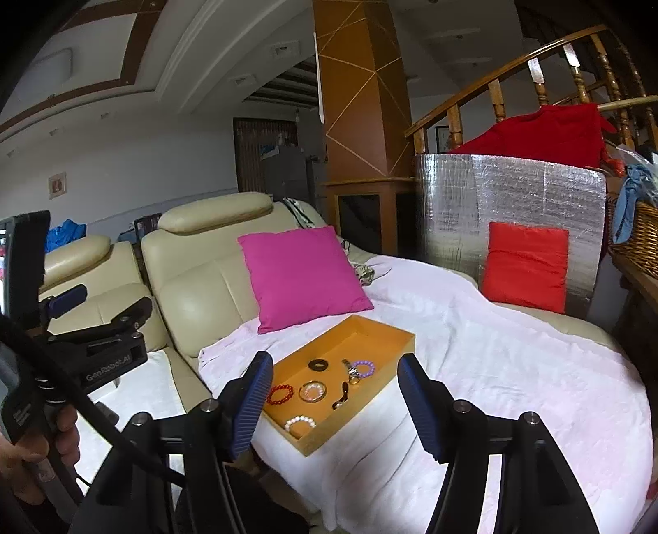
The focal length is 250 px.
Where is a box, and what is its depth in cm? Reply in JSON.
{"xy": [357, 338], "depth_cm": 69.8}
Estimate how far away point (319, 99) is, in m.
1.164
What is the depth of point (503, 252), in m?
0.932
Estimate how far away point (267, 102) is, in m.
3.903
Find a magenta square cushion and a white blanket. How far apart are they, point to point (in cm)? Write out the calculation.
Magenta square cushion: pixel (304, 279), depth ≈ 83.8 cm
White blanket: pixel (373, 479), depth ≈ 33.0 cm
Offset across the image ≈ 38.5 cm
Depth offset = 83.8 - 33.0 = 50.8 cm
Straight-line distance = √(offset across the image² + depth offset²) = √(38.5² + 50.8²) = 63.7 cm
